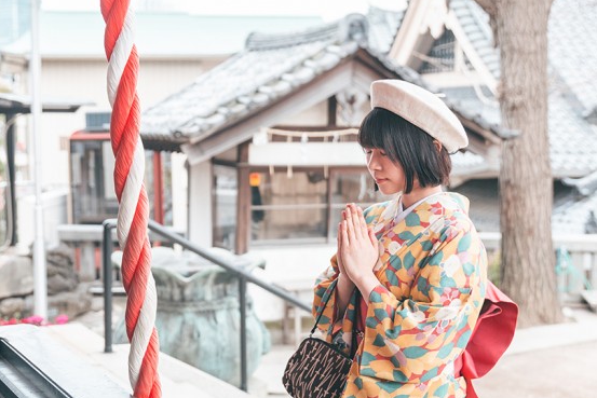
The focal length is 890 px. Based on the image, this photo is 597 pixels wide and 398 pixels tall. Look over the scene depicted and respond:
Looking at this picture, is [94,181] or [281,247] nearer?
[281,247]

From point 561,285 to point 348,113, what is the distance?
3663mm

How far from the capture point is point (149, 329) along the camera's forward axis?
4.75 feet

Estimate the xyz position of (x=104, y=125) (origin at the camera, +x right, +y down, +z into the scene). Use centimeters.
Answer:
(-411, -156, 1870)

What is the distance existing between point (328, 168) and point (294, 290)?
171 centimetres

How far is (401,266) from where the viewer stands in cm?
246

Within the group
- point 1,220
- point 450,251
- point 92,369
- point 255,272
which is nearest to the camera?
point 92,369

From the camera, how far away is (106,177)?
653 inches

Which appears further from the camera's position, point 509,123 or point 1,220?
point 1,220

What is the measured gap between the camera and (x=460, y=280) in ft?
7.81

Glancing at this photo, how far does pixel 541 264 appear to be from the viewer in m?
11.0

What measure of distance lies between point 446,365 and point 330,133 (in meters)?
9.31

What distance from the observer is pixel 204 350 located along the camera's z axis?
274 inches

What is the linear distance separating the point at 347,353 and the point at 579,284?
10.3 meters

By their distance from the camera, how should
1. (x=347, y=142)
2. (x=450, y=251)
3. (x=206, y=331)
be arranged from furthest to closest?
1. (x=347, y=142)
2. (x=206, y=331)
3. (x=450, y=251)

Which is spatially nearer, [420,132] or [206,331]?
[420,132]

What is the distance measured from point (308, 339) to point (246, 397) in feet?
8.30

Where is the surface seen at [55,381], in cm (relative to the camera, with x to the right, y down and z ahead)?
(-44, 33, 160)

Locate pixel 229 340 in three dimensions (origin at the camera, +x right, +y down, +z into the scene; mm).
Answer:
(-548, 1120, 7033)

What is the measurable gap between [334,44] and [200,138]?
2318 mm

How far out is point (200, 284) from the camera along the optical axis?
22.8 ft

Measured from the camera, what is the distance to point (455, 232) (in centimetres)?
240

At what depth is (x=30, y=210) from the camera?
15.6 meters
